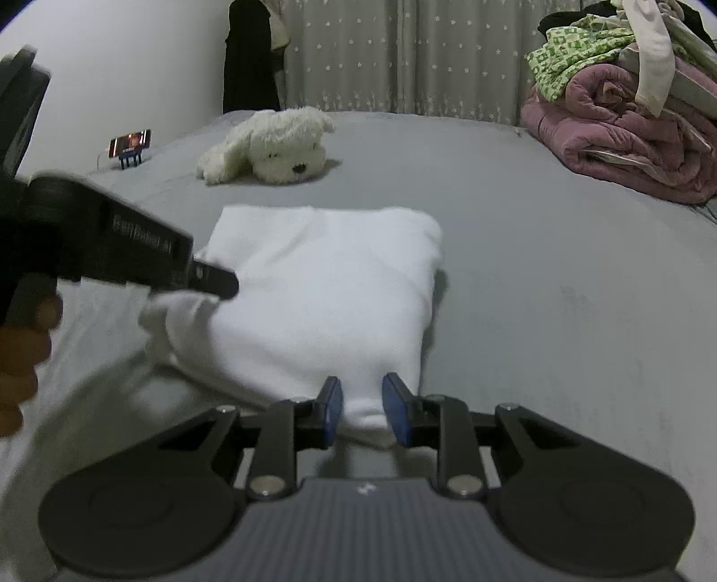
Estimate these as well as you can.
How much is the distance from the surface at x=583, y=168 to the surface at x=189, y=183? 84 centimeters.
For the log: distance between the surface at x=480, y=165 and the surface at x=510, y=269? 38 centimeters.
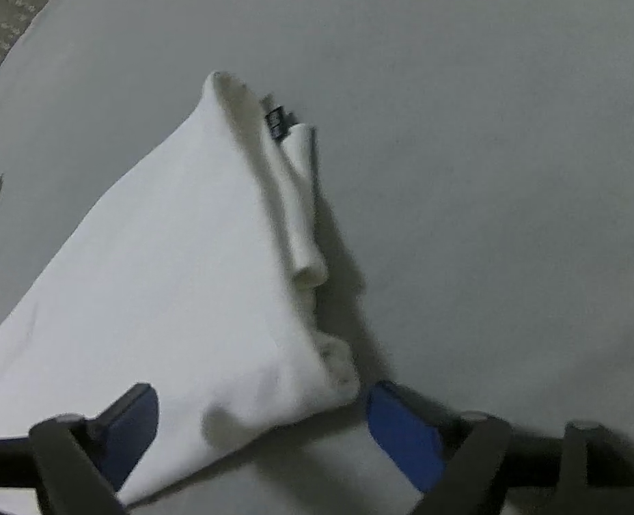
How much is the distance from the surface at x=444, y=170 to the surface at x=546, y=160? 4 centimeters.
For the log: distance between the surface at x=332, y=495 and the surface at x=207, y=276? 9 centimeters.
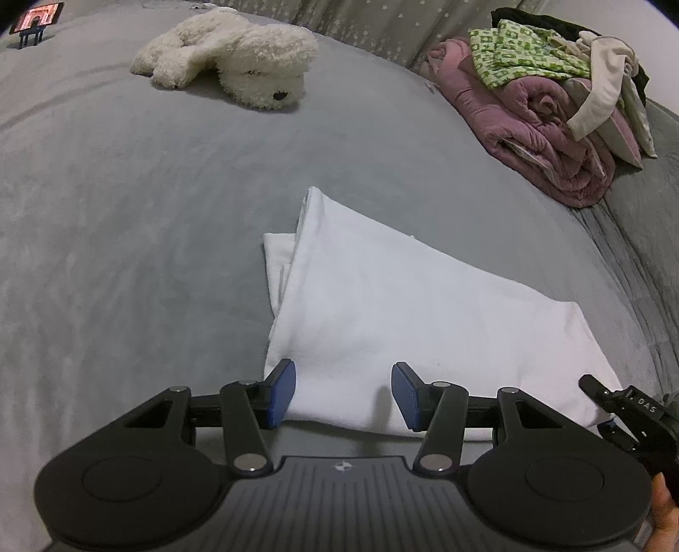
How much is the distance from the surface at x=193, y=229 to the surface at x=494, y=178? 60 centimeters.
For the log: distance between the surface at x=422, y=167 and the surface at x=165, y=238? 37 centimeters.
